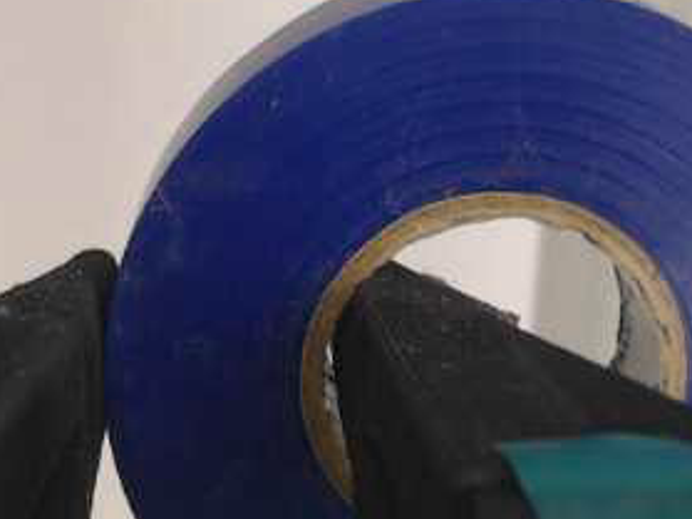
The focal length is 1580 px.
**depth of the spot at [189, 396]
(A) 0.141 metres
(B) 0.241 metres
(C) 0.410 metres**
A

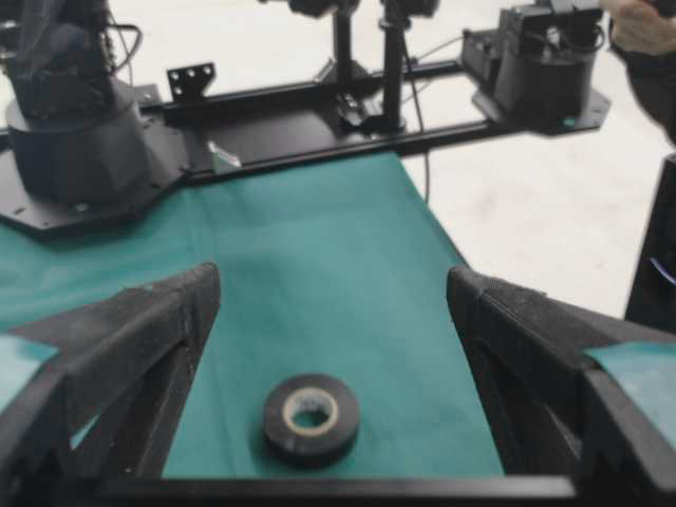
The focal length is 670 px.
**depth of the spot at [104, 340]
(A) 0.156 metres
(B) 0.105 metres**
B

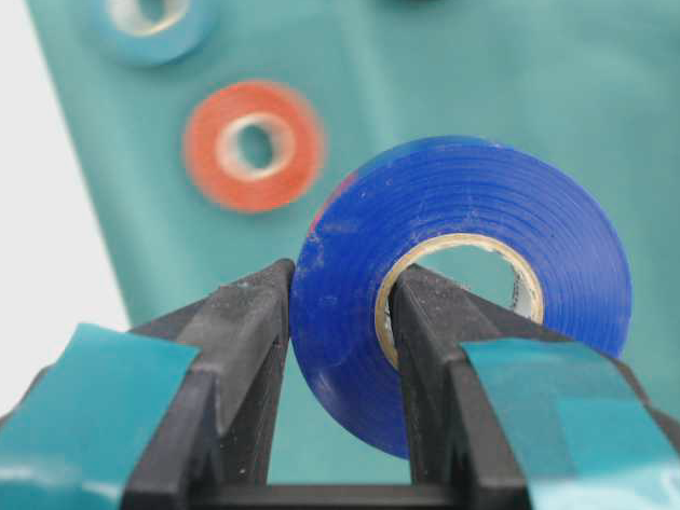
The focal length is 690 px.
**depth of the spot at [193, 124]
(A) 0.198 metres
(B) 0.402 metres**
B

